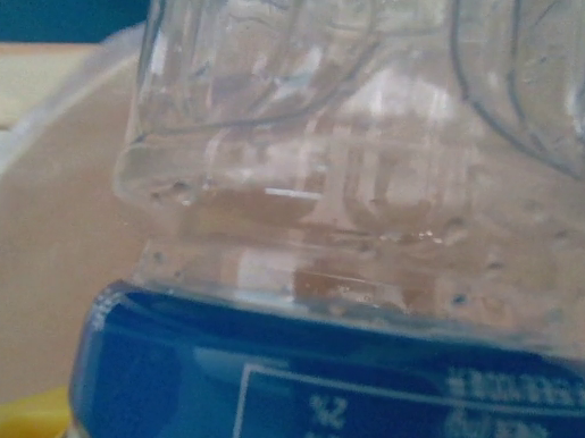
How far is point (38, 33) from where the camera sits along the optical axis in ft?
1.256

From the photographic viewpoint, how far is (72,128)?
134 millimetres

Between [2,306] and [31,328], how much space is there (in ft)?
0.048

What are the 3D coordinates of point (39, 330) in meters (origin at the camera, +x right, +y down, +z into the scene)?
(-0.085, 0.037, 0.147)

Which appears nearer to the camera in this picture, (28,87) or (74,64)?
(74,64)

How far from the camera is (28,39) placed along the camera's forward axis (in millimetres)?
392

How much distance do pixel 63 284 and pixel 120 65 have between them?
77 mm

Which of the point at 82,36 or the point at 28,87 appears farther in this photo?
the point at 28,87

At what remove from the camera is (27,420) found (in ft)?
0.219

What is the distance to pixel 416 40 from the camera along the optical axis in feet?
0.538

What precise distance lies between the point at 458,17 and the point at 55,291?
0.575 ft

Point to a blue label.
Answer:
[343,394]

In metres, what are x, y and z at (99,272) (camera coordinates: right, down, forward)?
(-0.074, 0.021, 0.169)

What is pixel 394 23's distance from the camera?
16.6cm

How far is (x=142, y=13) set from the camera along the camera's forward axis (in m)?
0.349

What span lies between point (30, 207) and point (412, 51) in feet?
0.455

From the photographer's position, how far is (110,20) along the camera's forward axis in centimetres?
36.0

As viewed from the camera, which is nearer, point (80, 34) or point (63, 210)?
point (63, 210)
